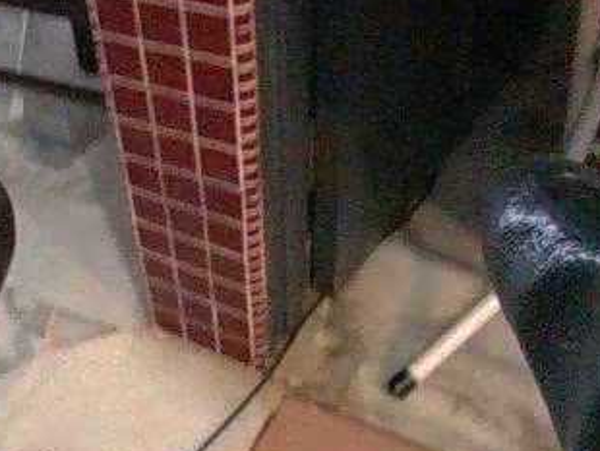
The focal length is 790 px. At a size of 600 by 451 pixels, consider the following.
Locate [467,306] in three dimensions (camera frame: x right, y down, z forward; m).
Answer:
(0.211, 0.102, 1.061)

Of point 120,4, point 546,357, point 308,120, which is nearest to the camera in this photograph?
point 546,357

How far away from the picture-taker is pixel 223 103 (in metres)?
0.710

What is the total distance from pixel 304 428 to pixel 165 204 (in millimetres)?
313

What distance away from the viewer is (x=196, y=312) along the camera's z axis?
3.170 feet

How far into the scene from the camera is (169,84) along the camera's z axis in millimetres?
724

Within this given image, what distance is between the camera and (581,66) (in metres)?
0.917

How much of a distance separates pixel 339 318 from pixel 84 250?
0.380 metres

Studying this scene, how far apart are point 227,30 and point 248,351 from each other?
1.471ft

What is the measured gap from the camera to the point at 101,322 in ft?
3.417

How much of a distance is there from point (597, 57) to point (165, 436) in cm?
65.0

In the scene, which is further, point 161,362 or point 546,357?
point 161,362

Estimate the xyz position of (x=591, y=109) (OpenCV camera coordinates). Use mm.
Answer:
(313, -128, 896)

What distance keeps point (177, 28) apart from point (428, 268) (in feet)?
1.910

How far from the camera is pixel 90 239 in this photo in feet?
3.777

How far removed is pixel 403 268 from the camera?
112.7 centimetres

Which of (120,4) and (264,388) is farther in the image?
(264,388)

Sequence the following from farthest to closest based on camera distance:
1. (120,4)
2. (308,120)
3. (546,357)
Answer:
(308,120) → (120,4) → (546,357)

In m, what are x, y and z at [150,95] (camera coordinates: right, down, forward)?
(-0.145, -0.125, 0.746)

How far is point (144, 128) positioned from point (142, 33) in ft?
0.381

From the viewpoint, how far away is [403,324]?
1.059m

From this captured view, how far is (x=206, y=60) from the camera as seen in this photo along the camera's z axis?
0.684 m
